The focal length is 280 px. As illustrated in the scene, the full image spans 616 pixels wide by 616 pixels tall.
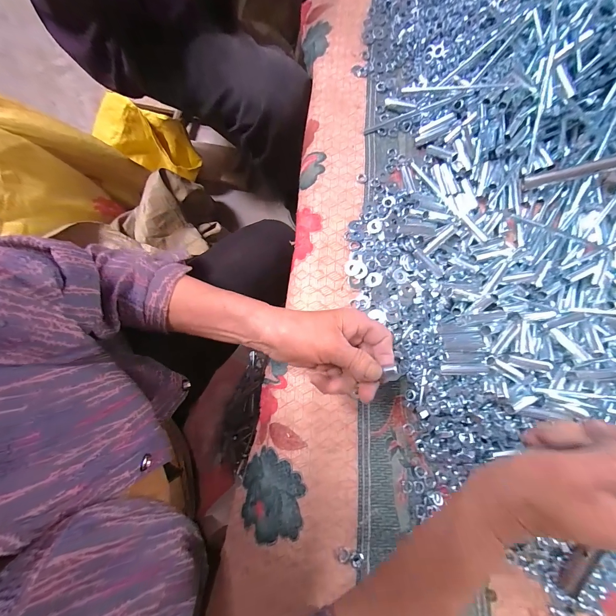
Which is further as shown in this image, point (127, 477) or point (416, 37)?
point (416, 37)

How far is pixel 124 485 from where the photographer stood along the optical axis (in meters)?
0.239

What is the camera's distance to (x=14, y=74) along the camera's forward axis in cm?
96.2

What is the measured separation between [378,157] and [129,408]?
41.5 cm

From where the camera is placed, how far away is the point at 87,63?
0.518m

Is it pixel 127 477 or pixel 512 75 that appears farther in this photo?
pixel 512 75

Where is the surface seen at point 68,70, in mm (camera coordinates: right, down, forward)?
(-803, -796, 947)

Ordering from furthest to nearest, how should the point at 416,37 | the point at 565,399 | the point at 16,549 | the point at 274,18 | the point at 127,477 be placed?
the point at 274,18 → the point at 416,37 → the point at 565,399 → the point at 127,477 → the point at 16,549

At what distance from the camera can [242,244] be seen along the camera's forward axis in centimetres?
38.0

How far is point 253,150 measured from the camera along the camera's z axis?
46.7cm

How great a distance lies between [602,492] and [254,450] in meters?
0.315

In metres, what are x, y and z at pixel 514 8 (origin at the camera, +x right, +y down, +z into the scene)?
(0.267, -0.387, 0.365)

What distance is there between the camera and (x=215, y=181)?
889mm

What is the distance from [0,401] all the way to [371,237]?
1.174 feet

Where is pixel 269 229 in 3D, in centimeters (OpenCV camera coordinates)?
(-5.3, -10.7, 38.6)

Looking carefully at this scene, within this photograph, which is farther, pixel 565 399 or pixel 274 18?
pixel 274 18

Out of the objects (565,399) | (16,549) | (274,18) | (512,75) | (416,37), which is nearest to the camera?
(16,549)

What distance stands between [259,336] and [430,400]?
197 millimetres

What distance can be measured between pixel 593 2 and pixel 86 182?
0.851 metres

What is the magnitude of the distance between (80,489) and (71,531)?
0.081 ft

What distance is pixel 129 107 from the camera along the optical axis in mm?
737

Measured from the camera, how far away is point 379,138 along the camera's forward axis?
38.6 centimetres

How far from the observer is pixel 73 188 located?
23.29 inches
